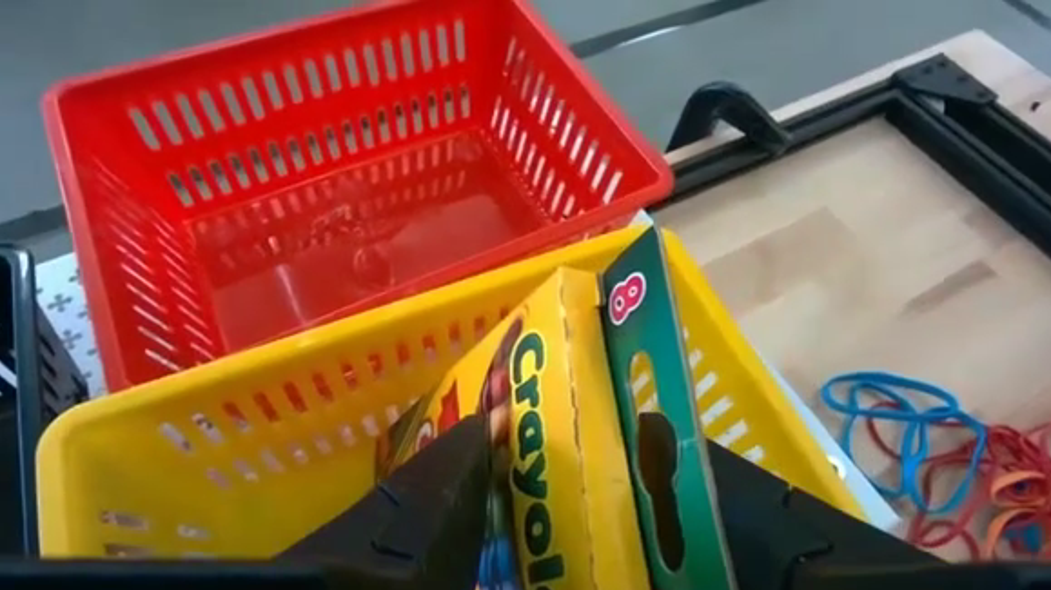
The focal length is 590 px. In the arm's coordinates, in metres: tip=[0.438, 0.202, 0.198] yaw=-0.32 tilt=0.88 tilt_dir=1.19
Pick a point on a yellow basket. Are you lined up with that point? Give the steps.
Yellow basket: pixel (200, 465)
Where the gripper would land if lowered vertically: (567, 434)
Gap right in the picture ≈ -0.089 m
Gap up in the picture ≈ 0.008 m, after correcting for the viewing angle (in raw pixels, the point is below the landing spot)
Picture right, in the arm's axes = (cos(yaw), sin(yaw)) = (cos(-0.32), sin(-0.32)) = (0.949, -0.315)
Picture up, in the arm's axes = (-sin(yaw), cos(yaw)) = (0.315, 0.949)
Move = gap right · picture right + gap up · picture up = -0.089 · (0.949, -0.315) + 0.008 · (0.315, 0.949) = (-0.082, 0.036) m
New position = tip + move = (0.438, 0.202) + (-0.082, 0.036) = (0.356, 0.238) m
Length of the move = √((-0.082)² + 0.036²) = 0.090 m
Lined up (within 0.02 m)? 0.090 ≥ 0.02, so no
